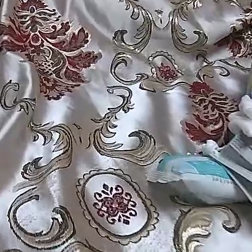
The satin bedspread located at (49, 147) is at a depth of 33 centimeters.
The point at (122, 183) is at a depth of 31 centimeters.
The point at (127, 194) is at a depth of 30 centimeters.
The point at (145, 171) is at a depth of 33 centimeters.
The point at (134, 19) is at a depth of 54 centimeters.
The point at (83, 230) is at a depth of 25 centimeters.
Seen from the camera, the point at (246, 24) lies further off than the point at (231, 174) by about 31 centimeters.
